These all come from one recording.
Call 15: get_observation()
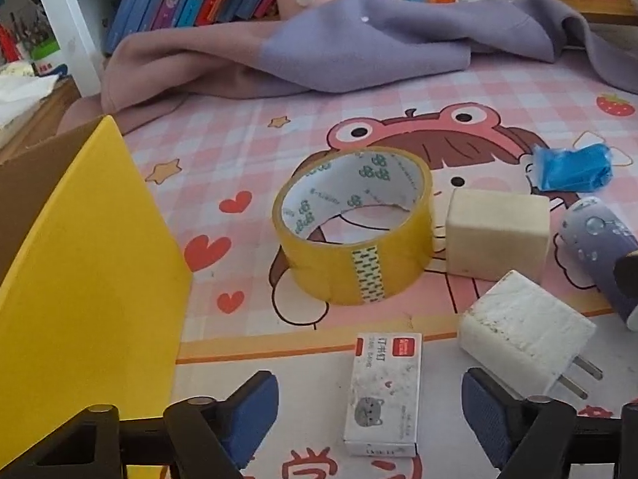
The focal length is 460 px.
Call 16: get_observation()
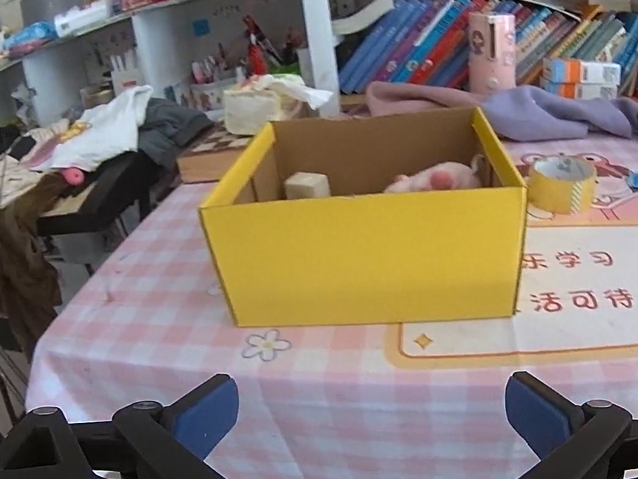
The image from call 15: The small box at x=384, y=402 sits 7.4 inches from the camera.
